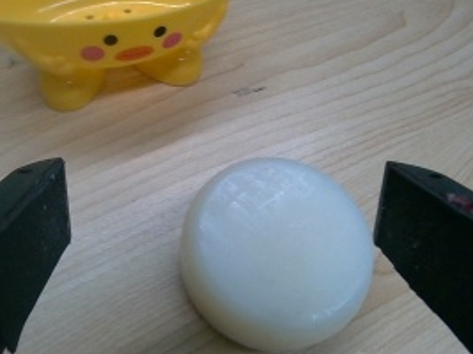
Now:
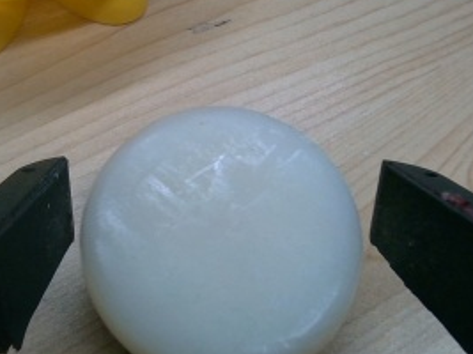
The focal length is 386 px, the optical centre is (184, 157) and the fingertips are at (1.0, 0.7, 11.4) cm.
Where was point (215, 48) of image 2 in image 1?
[254, 109]
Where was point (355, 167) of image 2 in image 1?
[362, 204]
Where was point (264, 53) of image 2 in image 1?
[292, 115]
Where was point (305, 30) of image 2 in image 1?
[322, 99]
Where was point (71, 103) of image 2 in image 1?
[148, 145]
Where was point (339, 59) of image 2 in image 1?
[348, 122]
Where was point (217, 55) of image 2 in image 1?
[256, 114]
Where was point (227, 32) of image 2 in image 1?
[263, 97]
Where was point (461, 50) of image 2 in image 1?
[439, 121]
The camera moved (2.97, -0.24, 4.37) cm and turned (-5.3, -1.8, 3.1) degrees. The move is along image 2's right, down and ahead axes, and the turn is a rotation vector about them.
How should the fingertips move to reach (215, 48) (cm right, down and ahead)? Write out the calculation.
Same point in image 1: (254, 109)
Lens distortion: small
Without the rotation = (254, 109) rotated by (5.3, 1.8, -3.1) degrees = (264, 68)
Parallax in x = 264 − 215 = 49 px
Pixels from centre = 264 − 184 = 80 px
Depth = (focal length × move right − pixels from centre × move ahead) / parallax = (386 × 2.97 − 80 × 4.37) / 49 = (1146.42 − 349.6) / 49 = 796.82 / 49 = 16.3 cm
Right of the camera = (x − centre x) × depth / focal length = (215 − 184) × 16.3 / 386 = 1.3 cm
Down from the camera = (y − centre y) × depth / focal length = (48 − 157) × 16.3 / 386 = -4.6 cm
From the fingertips = (right, down, depth) − fingertips = (1.3, -4.6, 16.3) − (1.0, 0.7, 11.4) = (0.3, -5.3, 4.9) cm
Between the fingers? no
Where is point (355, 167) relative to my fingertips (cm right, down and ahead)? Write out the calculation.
Same point in image 1: (362, 204)
Lens distortion: small
Without the rotation = (362, 204) rotated by (5.3, 1.8, -3.1) degrees = (377, 158)
Parallax in x = 377 − 355 = 22 px
Pixels from centre = 377 − 184 = 193 px
Depth = (focal length × move right − pixels from centre × move ahead) / parallax = (386 × 2.97 − 193 × 4.37) / 22 = (1146.42 − 843.41) / 22 = 303.01 / 22 = 13.8 cm
Right of the camera = (x − centre x) × depth / focal length = (355 − 184) × 13.8 / 386 = 6.1 cm
Down from the camera = (y − centre y) × depth / focal length = (167 − 157) × 13.8 / 386 = 0.4 cm
From the fingertips = (right, down, depth) − fingertips = (6.1, 0.4, 13.8) − (1.0, 0.7, 11.4) = (5.1, -0.3, 2.4) cm
Between the fingers? no
